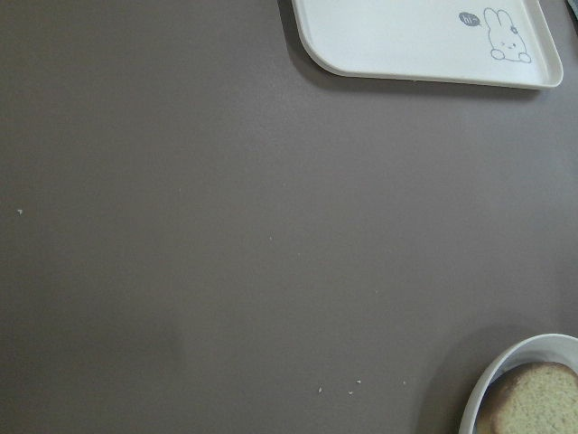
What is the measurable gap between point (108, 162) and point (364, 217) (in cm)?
17.4

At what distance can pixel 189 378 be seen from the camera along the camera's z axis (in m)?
0.23

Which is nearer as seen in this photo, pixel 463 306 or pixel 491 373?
pixel 491 373

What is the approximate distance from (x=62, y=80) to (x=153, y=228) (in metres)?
0.10

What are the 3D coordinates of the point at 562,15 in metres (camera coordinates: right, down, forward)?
(0.324, -0.242, 0.495)

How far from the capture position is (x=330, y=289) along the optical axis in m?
0.28

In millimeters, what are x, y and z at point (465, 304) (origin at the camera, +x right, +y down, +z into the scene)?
(134, 65, 320)

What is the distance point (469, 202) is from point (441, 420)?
6.73 inches

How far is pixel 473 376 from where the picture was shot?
0.30 meters

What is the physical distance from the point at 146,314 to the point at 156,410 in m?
0.05

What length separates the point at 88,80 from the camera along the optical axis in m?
0.26

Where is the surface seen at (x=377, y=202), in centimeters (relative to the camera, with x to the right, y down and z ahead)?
(6.5, -1.3, 31.4)

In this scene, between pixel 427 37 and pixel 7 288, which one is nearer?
pixel 7 288

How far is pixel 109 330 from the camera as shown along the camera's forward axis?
0.22 m

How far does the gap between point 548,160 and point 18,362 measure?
45.3 centimetres

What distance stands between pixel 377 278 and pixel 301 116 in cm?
13.0

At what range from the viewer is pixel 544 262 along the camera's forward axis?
367 mm

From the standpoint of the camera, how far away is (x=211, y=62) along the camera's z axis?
292mm

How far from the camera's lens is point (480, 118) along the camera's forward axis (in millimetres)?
385

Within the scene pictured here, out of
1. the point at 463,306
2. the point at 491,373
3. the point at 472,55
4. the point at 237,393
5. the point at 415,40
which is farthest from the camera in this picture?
the point at 472,55

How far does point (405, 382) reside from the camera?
0.28 meters

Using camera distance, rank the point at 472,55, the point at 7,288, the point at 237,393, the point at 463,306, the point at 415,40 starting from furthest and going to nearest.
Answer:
the point at 472,55, the point at 415,40, the point at 463,306, the point at 237,393, the point at 7,288
